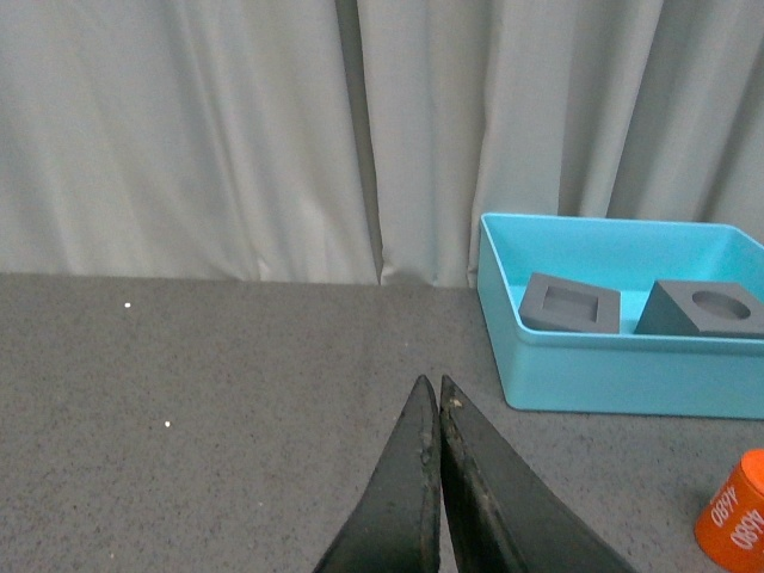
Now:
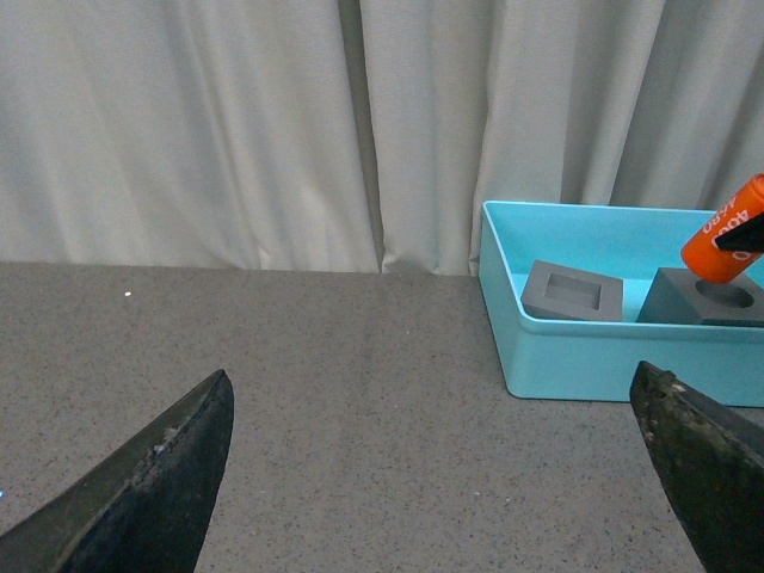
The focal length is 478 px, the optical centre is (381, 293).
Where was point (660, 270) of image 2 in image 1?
[657, 282]
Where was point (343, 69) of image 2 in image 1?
[342, 84]
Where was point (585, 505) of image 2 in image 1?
[584, 518]
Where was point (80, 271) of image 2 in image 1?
[80, 282]
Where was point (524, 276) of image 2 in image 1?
[522, 288]
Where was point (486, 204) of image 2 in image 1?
[484, 217]
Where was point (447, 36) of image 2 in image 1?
[445, 51]
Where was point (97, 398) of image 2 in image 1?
[95, 409]
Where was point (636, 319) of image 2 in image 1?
[634, 331]
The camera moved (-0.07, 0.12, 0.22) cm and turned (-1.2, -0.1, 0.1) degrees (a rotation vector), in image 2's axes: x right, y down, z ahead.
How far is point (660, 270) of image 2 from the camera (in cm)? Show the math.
Same point in image 1: (657, 282)
Lens distortion: small
With the camera's turn undone = (657, 282) rotated by (1.2, 0.1, -0.1) degrees = (658, 271)
Shift in x = 658 - 660 = -2 px, too small to triangulate
Estimated depth: about 50.6 cm
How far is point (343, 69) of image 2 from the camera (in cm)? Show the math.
Same point in image 1: (342, 84)
Lens distortion: small
With the camera's turn undone = (342, 84) rotated by (1.2, 0.1, -0.1) degrees = (342, 72)
Shift in y = 72 - 69 = 3 px, too small to triangulate
Estimated depth: about 49.8 cm
